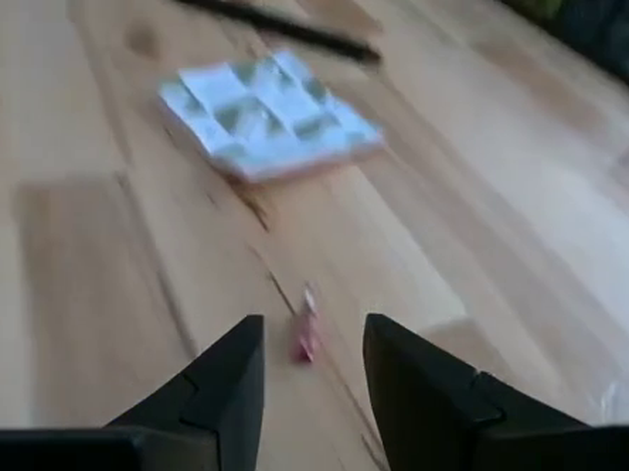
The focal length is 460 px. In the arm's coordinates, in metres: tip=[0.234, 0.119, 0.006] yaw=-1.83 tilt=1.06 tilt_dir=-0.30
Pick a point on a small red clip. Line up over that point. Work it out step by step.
Small red clip: pixel (306, 340)
Spot straight below the gripper: (307, 384)
Error right in the image ~ 0.000 m
Error up in the image ~ 0.013 m
Image right, in the arm's axes = (cos(yaw), sin(yaw)) = (cos(-1.83), sin(-1.83)) = (-0.256, -0.967)
Image up, in the arm's axes = (-sin(yaw), cos(yaw)) = (0.967, -0.256)
Move = error right * image right + error up * image up = 0.000 * (-0.256, -0.967) + 0.013 * (0.967, -0.256) = (0.013, -0.003) m
Goal = tip + move = (0.234, 0.119) + (0.013, -0.003) = (0.247, 0.116) m
Distance to move = sqrt(0.013**2 + (-0.003)**2) = 0.013 m
Lined up before moving (within 0.02 m)? 0.013 < 0.02, so yes
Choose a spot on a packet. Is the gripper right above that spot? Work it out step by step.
Packet: pixel (269, 113)
Spot straight below the gripper: (307, 384)
Error right in the image ~ -0.013 m
Error up in the image ~ 0.125 m
Image right, in the arm's axes = (cos(yaw), sin(yaw)) = (cos(-1.83), sin(-1.83)) = (-0.256, -0.967)
Image up, in the arm's axes = (-sin(yaw), cos(yaw)) = (0.967, -0.256)
Move = error right * image right + error up * image up = -0.013 * (-0.256, -0.967) + 0.125 * (0.967, -0.256) = (0.124, -0.019) m
Goal = tip + move = (0.234, 0.119) + (0.124, -0.019) = (0.358, 0.100) m
Distance to move = sqrt(0.124**2 + (-0.019)**2) = 0.125 m
Lined up (within 0.02 m)? 0.125 >= 0.02, so no
